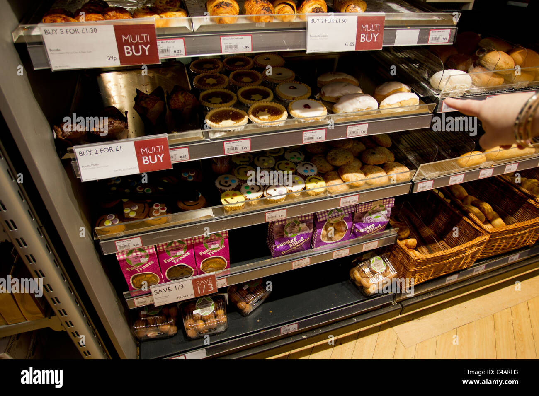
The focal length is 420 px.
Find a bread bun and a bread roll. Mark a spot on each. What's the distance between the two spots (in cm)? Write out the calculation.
Bread bun: at (450, 80), depth: about 123.4 cm
Bread roll: at (484, 77), depth: about 130.0 cm
Gap across the image: about 13.7 cm
Depth gap = 130.0 - 123.4 = 6.6 cm
Distance = sqrt(gap across the image^2 + depth gap^2) = sqrt(13.7^2 + 6.6^2) = 15.2 cm
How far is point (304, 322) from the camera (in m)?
1.49
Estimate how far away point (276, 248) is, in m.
1.38
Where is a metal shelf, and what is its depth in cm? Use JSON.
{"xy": [290, 135], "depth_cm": 113.0}
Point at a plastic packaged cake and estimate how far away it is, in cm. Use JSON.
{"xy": [248, 295], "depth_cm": 151.2}
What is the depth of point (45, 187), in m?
0.93
